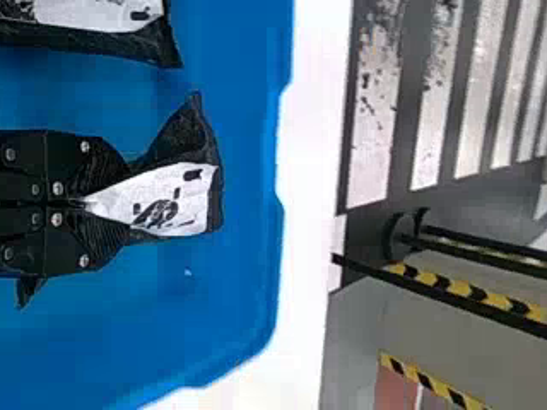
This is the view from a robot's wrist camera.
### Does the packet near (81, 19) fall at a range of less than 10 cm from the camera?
nope

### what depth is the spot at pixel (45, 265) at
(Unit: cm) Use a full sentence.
The depth of the spot at pixel (45, 265) is 14 cm.

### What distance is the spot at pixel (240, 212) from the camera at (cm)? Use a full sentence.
The spot at pixel (240, 212) has a depth from the camera of 28 cm.

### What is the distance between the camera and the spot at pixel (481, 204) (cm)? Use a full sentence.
The spot at pixel (481, 204) is at a depth of 362 cm.

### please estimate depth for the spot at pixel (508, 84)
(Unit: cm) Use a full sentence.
The photo places the spot at pixel (508, 84) at a depth of 349 cm.

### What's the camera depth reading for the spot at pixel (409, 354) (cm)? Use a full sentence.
In this image, the depth of the spot at pixel (409, 354) is roughly 242 cm.

